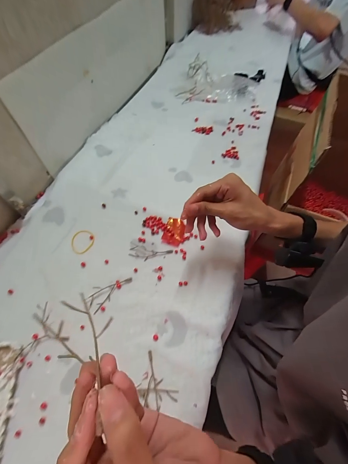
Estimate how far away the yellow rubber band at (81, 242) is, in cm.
42.0
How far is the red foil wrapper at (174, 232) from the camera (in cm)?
42.9
